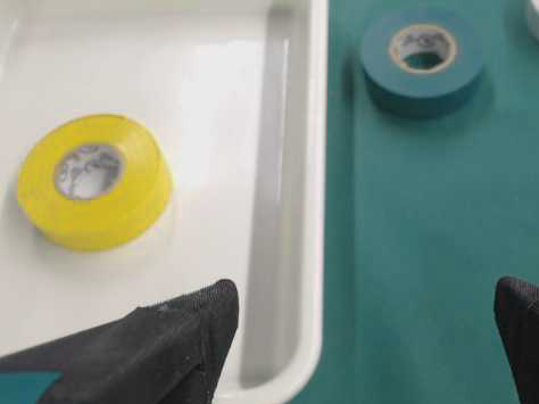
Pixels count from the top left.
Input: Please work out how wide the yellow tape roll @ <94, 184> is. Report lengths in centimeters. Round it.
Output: 7 cm
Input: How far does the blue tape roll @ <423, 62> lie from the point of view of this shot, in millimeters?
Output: 419 mm
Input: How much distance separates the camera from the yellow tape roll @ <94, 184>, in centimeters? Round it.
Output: 38 cm
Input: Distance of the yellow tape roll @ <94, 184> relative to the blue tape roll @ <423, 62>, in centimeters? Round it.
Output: 20 cm
